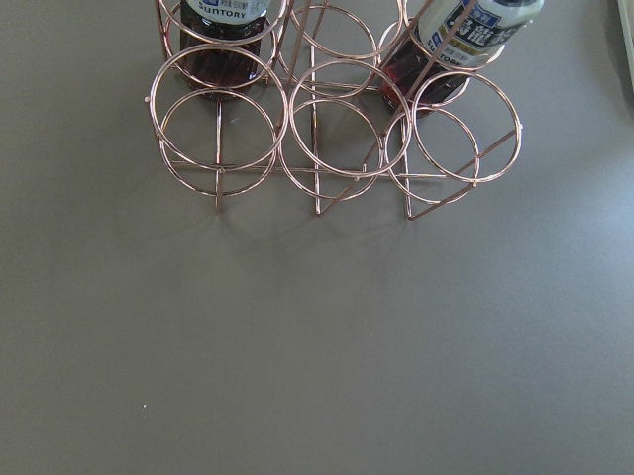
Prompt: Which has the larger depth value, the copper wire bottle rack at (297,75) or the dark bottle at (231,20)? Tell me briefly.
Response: My answer is the copper wire bottle rack.

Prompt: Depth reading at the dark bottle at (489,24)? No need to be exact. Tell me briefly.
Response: About 0.30 metres from the camera.

